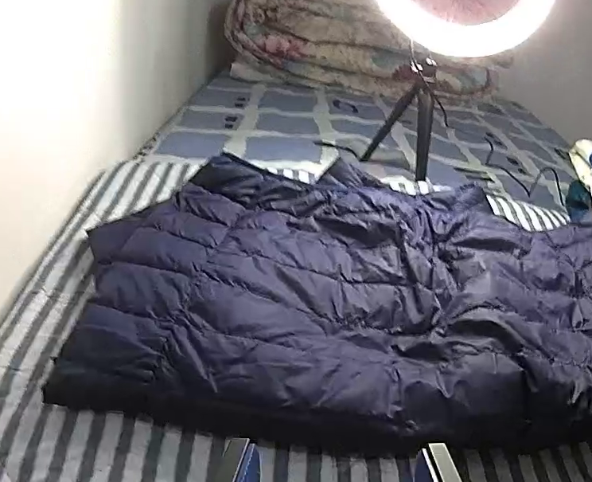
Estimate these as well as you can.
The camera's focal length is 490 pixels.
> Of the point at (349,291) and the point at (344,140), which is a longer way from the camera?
point at (344,140)
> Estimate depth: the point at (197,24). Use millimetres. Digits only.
1045
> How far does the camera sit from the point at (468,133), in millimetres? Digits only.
1145
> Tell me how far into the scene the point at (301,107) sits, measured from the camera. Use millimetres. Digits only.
1109
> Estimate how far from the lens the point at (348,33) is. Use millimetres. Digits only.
1191
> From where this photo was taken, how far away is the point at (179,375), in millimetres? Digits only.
332
